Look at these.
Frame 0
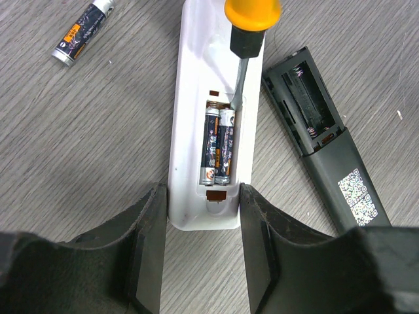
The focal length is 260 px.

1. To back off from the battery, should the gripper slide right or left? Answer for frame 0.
Right.
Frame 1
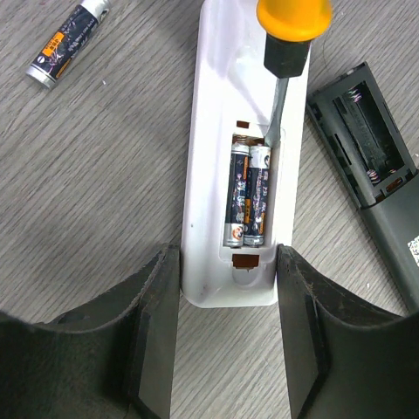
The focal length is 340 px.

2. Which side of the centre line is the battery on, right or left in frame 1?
Left.
